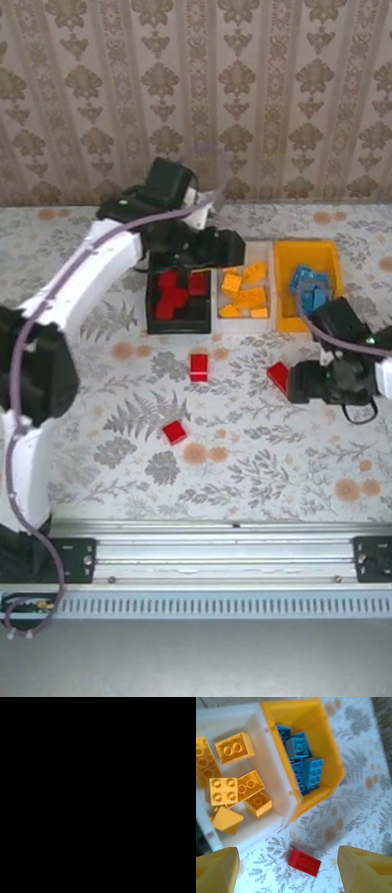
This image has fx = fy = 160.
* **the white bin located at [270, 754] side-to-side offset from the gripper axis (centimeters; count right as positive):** -2.3
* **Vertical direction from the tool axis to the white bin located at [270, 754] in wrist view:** up
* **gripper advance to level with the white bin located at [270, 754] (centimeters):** 14.1
